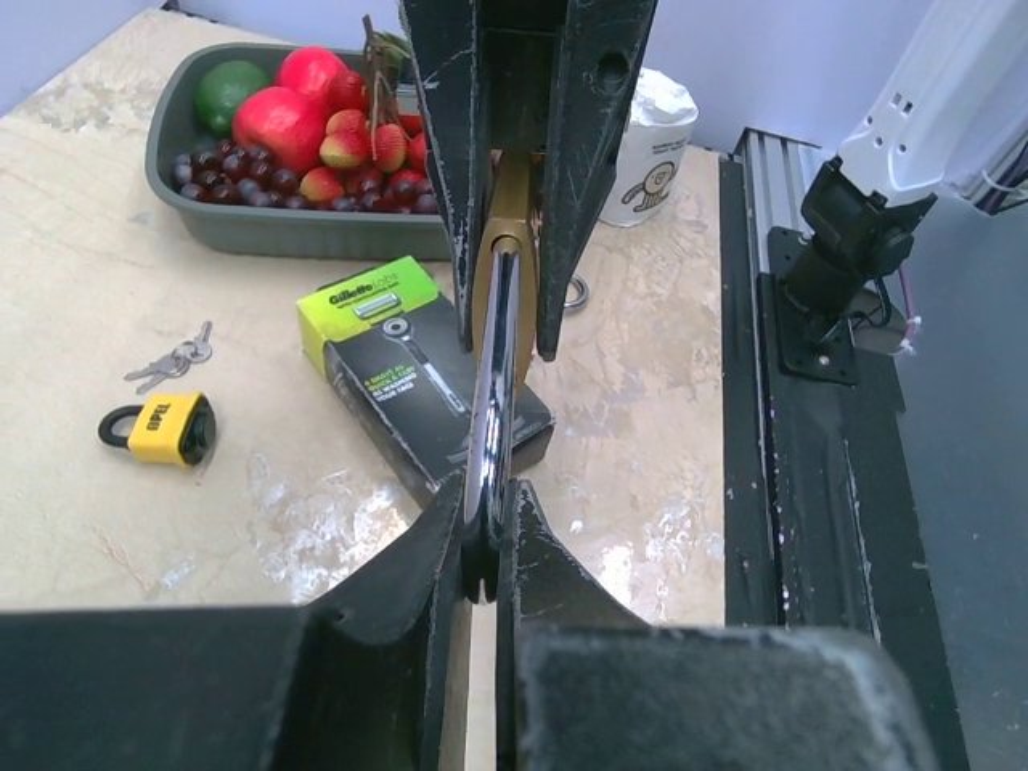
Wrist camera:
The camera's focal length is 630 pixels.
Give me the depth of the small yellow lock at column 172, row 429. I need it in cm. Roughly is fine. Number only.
40
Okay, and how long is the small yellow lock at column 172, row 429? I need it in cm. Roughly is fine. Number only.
7
